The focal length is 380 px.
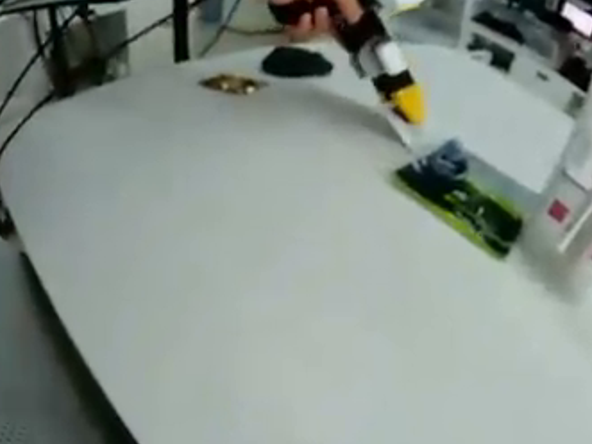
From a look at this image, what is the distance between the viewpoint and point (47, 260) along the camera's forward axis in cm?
20.3

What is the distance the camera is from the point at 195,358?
0.170 m

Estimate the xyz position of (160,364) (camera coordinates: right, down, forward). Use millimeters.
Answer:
(-66, 67, 164)

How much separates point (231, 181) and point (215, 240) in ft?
0.211

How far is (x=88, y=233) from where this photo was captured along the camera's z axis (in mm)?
224

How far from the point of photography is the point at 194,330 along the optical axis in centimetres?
18.2

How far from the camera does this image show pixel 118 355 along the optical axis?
16.4 cm

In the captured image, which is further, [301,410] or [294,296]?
[294,296]

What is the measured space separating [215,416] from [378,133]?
0.322m

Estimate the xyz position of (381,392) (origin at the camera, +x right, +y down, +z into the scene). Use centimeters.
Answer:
(4.5, 8.3, 17.1)

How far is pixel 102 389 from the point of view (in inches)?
5.93

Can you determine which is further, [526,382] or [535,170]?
[535,170]

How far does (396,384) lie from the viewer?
0.176m

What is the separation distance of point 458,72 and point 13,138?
32.05 inches

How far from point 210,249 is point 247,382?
9.0 cm

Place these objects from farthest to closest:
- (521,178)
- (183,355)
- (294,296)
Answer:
(521,178), (294,296), (183,355)

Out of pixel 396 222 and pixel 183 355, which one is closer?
pixel 183 355

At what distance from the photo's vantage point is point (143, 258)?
8.41 inches

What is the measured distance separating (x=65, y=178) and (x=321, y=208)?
20.5cm

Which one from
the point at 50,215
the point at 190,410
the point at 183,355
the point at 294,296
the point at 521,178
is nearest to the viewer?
the point at 190,410

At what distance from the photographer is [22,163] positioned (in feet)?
0.926

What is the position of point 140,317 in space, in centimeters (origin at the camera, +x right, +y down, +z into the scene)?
(-8.2, 4.8, 18.3)

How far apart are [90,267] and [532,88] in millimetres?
2443
